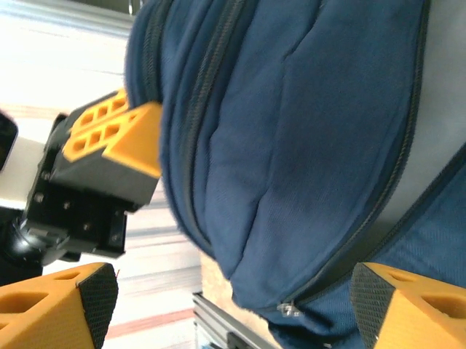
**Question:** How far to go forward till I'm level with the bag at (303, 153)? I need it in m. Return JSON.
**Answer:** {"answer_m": 0.053}

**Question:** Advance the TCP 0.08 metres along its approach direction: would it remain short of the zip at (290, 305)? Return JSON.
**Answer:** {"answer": false}

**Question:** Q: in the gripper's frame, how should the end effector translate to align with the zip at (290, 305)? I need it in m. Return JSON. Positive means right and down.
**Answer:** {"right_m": 0.034, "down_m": 0.077}

